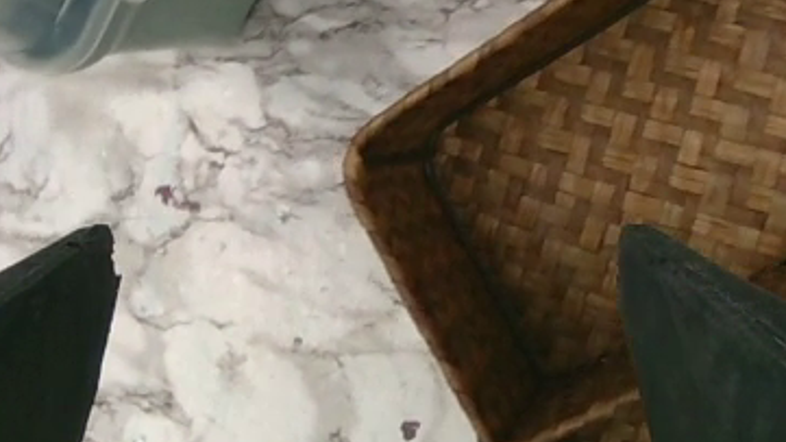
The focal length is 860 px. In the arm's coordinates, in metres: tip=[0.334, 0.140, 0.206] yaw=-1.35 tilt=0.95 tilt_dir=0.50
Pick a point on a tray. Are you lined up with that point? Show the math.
Tray: pixel (702, 94)
Going straight down, the gripper lands at: (569, 192)
Gap right in the picture ≈ 0.049 m
Gap up in the picture ≈ 0.035 m
Picture right, in the arm's axes = (cos(yaw), sin(yaw)) = (cos(-1.35), sin(-1.35)) = (0.219, -0.976)
Picture up, in the arm's axes = (-sin(yaw), cos(yaw)) = (0.976, 0.219)
Move = gap right × picture right + gap up × picture up = 0.049 × (0.219, -0.976) + 0.035 × (0.976, 0.219) = (0.045, -0.040) m
Goal = tip + move = (0.334, 0.140) + (0.045, -0.040) = (0.379, 0.100) m
Length of the move = √(0.045² + (-0.040)²) = 0.060 m
Lined up (within 0.02 m)? 0.060 ≥ 0.02, so no
